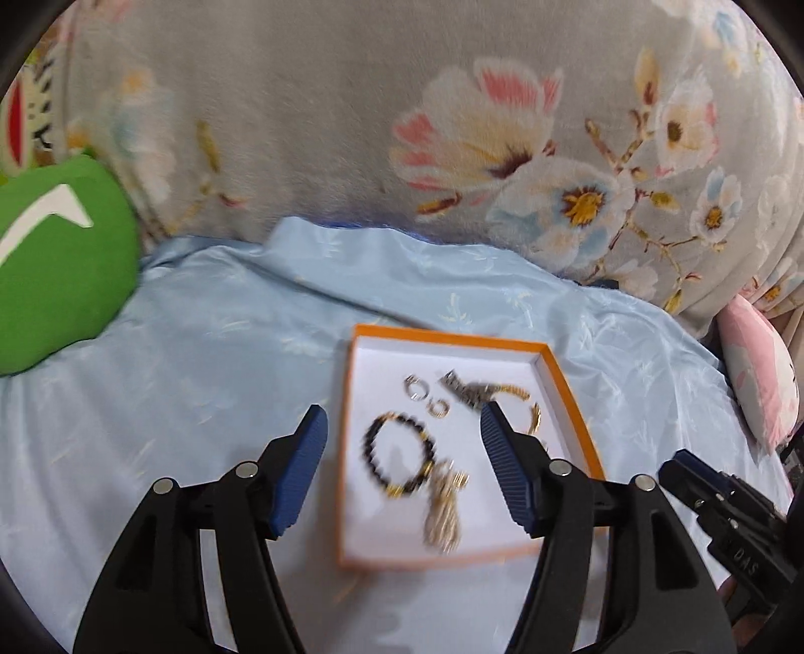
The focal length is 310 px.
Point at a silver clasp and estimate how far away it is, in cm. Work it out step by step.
Position in the image: (465, 390)
Endpoints: (439, 381), (491, 399)
Apparent size = sqrt((491 - 439)**2 + (399 - 381)**2) = 55 px
Real size ~ 5.1 cm
Distance = focal length * real size / apparent size = 310 * 5.1 / 55 = 28.7 cm
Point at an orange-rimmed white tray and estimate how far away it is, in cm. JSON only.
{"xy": [502, 520], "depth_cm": 18.8}
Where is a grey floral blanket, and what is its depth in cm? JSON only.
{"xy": [453, 126], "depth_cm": 27.5}
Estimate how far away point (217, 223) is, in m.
0.341
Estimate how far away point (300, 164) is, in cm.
30.4
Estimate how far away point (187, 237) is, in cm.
34.0
